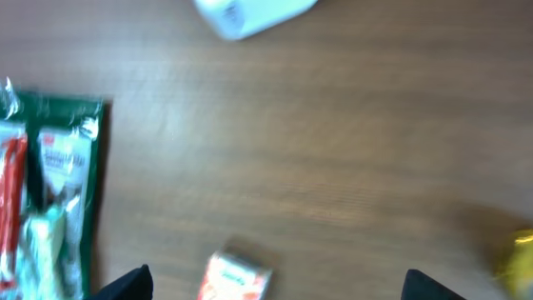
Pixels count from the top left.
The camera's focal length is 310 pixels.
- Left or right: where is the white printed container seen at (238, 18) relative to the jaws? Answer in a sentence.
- Relative to the end effector, the white printed container seen at (238, 18) falls on the left.
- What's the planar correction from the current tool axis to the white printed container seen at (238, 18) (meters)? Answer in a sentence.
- The sideways and vertical offset from the gripper's axis to the white printed container seen at (238, 18) is 0.033 meters left and 0.080 meters up.
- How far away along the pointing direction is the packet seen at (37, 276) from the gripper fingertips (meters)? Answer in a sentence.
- The remaining forward travel before the fingers are even with the packet seen at (37, 276) is 0.158 meters.
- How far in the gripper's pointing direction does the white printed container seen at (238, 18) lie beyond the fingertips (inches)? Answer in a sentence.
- In the gripper's forward direction, the gap from the tips to the white printed container seen at (238, 18) measures 8.2 inches.
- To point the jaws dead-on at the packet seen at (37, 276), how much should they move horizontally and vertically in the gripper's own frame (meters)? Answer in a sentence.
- Aligning the claw with the packet seen at (37, 276) in the end effector's frame takes 0.238 meters left and 0.150 meters down.
